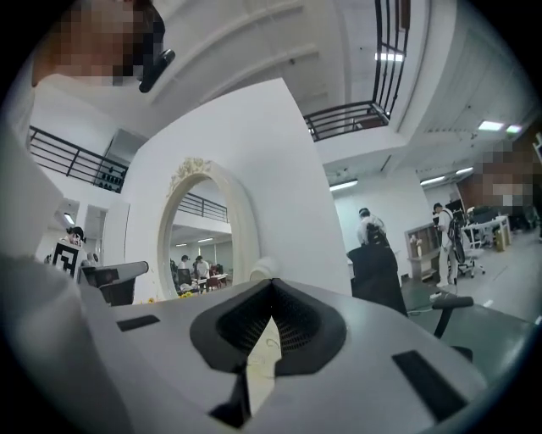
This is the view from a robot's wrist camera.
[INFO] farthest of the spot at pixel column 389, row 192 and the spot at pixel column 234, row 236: the spot at pixel column 389, row 192
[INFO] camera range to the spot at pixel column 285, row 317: 8.4cm
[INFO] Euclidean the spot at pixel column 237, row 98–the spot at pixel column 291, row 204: 71.4cm
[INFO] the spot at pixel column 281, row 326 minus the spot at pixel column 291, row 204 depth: -23.0cm
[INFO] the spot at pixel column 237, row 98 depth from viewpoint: 55.3cm
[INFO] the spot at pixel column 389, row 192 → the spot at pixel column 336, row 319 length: 364.4cm
